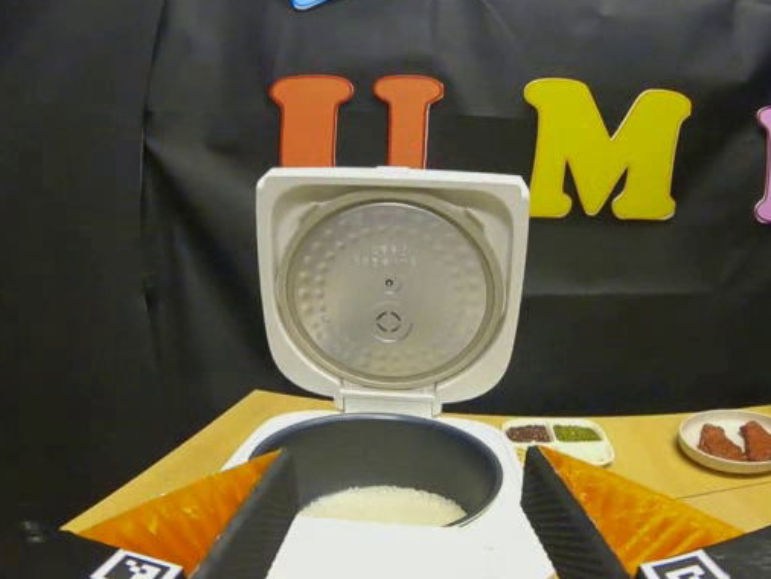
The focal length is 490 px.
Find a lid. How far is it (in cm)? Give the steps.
Position in the image: (389, 243)
Edges: (261, 291), (518, 291)
Span in pixels = 518 - 261 = 257 px
True span ≈ 21.3 cm
Distance = focal length * true span / span in pixels = 490 * 21.3 / 257 = 40.6 cm
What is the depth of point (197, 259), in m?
0.832
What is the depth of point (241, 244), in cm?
82.3
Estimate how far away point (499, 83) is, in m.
0.796
